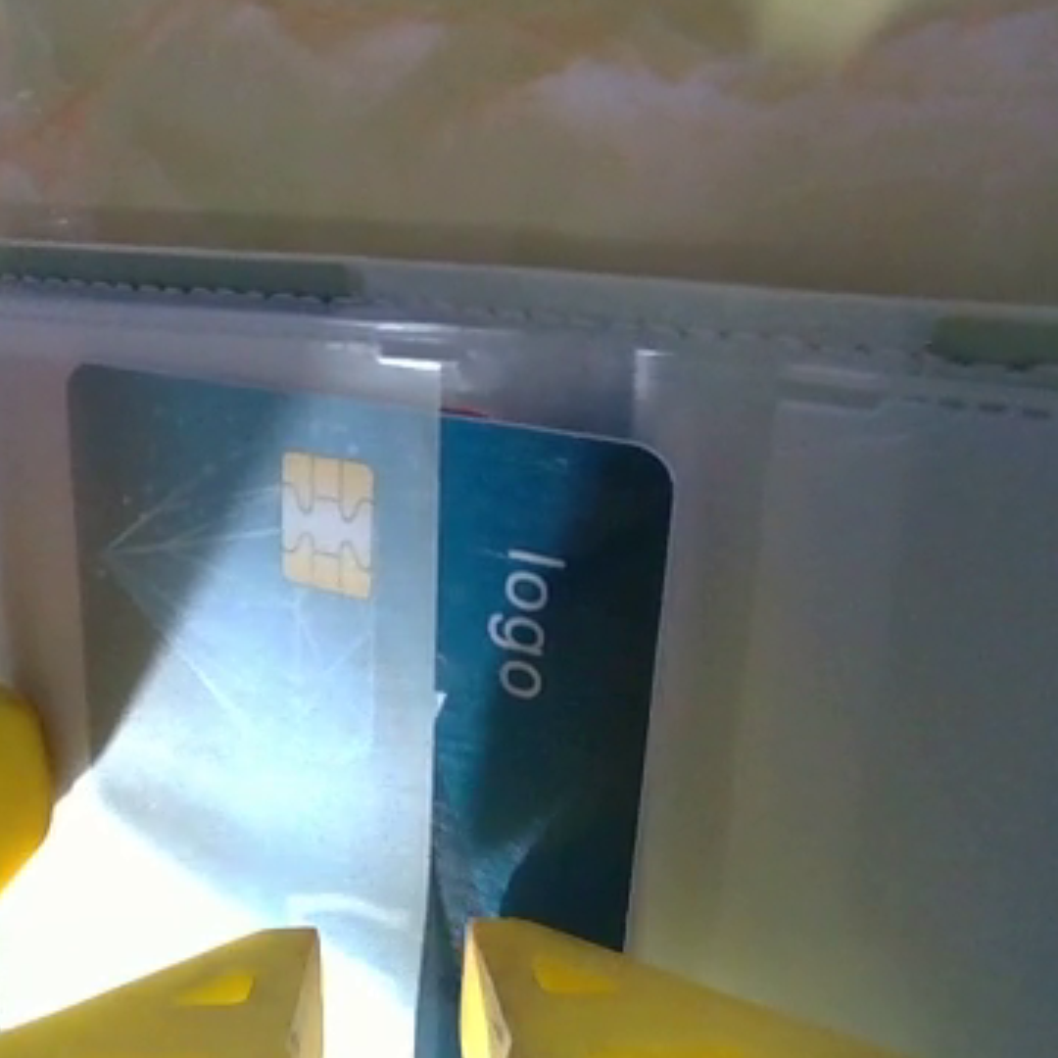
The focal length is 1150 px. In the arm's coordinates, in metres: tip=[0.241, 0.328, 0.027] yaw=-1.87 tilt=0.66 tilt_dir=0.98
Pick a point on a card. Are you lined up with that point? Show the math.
Card: at (559, 603)
Going straight down, the gripper lands at: (433, 947)
Gap right in the image: about 0.011 m
Gap up in the image: about 0.033 m
Image right, in the arm's axes = (cos(yaw), sin(yaw)) = (cos(-1.87), sin(-1.87)) = (-0.295, -0.956)
Image up, in the arm's axes = (-sin(yaw), cos(yaw)) = (0.956, -0.295)
Move = gap right * image right + gap up * image up = 0.011 * (-0.295, -0.956) + 0.033 * (0.956, -0.295) = (0.028, -0.020) m
New position = tip + move = (0.241, 0.328) + (0.028, -0.020) = (0.269, 0.308) m
Distance to move = sqrt(0.028^2 + (-0.020)^2) = 0.034 m
Lined up (within 0.02 m)? 0.034 >= 0.02, so no
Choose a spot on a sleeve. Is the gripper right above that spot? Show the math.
Sleeve: at (251, 706)
Going straight down, the gripper lands at: (433, 947)
Gap right in the image: about -0.018 m
Gap up in the image: about 0.018 m
Image right, in the arm's axes = (cos(yaw), sin(yaw)) = (cos(-1.87), sin(-1.87)) = (-0.295, -0.956)
Image up, in the arm's axes = (-sin(yaw), cos(yaw)) = (0.956, -0.295)
Move = gap right * image right + gap up * image up = -0.018 * (-0.295, -0.956) + 0.018 * (0.956, -0.295) = (0.023, 0.012) m
New position = tip + move = (0.241, 0.328) + (0.023, 0.012) = (0.264, 0.340) m
Distance to move = sqrt(0.023^2 + 0.012^2) = 0.026 m
Lined up (within 0.02 m)? 0.026 >= 0.02, so no
